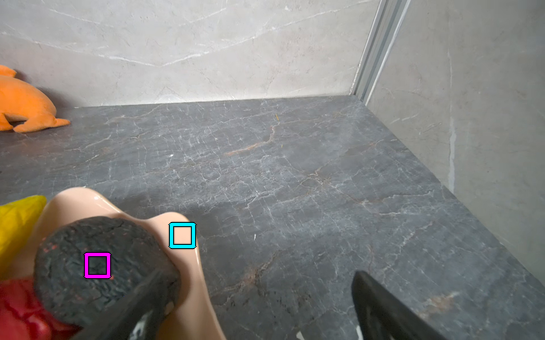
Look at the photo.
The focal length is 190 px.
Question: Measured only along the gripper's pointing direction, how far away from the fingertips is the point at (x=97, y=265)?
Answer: Around 6 mm.

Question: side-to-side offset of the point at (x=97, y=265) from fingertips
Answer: Left: 88 mm.

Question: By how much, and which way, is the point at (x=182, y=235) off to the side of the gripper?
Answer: Left: 57 mm.

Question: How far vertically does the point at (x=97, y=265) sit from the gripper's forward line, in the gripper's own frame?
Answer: Up: 1 mm.

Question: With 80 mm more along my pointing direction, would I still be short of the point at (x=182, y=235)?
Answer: No.

